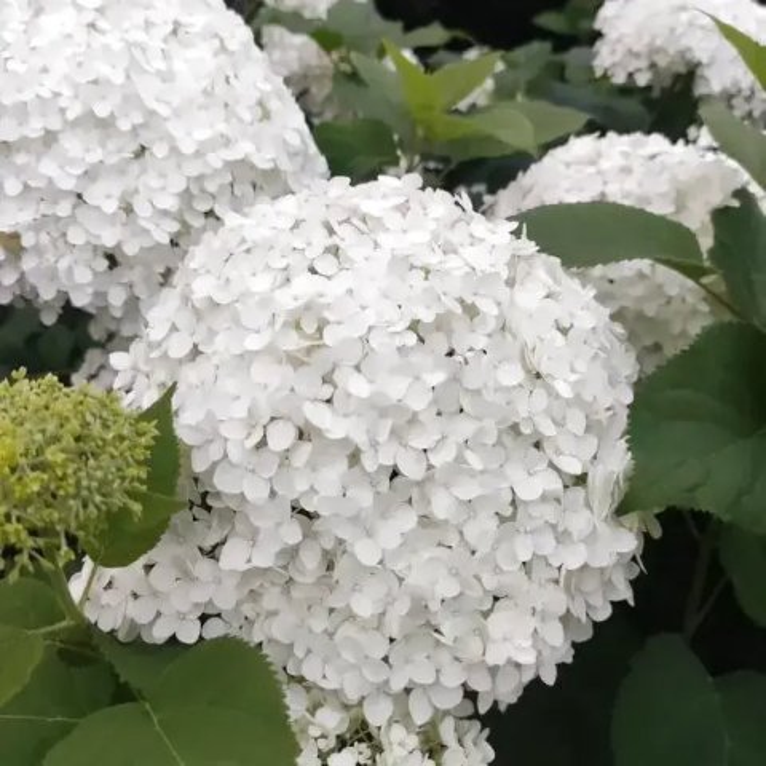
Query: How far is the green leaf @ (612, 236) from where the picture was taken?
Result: ~32.1 in
